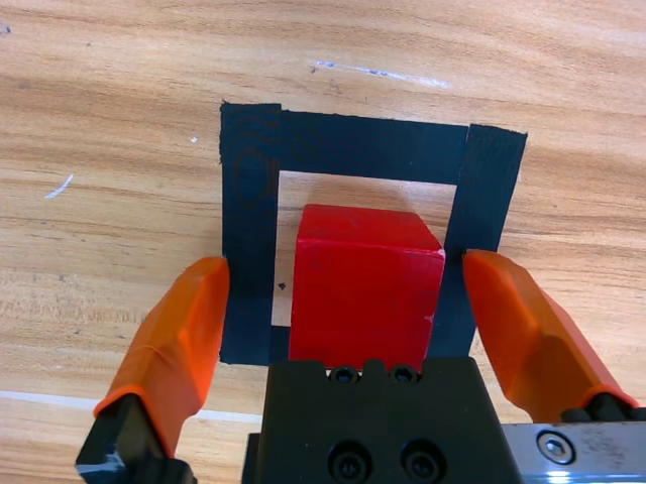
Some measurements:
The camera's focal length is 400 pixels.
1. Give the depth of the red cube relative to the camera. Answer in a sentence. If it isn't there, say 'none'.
Relative to the camera, the red cube sits at a depth of 10.7 centimeters.
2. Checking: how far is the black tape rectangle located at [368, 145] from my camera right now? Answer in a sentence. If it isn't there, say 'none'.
Looking through the camera, the black tape rectangle located at [368, 145] is about 13.5 centimeters away.
